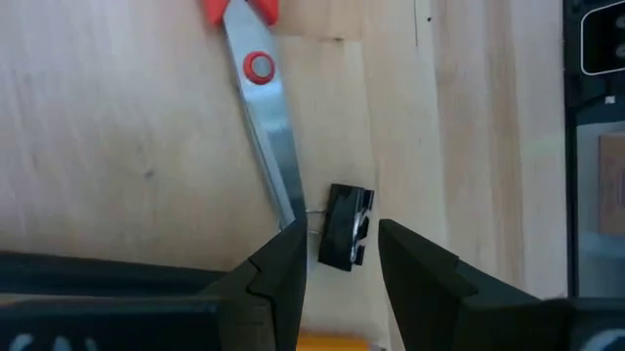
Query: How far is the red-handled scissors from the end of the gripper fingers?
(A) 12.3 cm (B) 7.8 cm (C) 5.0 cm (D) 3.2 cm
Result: (C)
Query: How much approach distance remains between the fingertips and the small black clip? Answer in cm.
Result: 1.4 cm
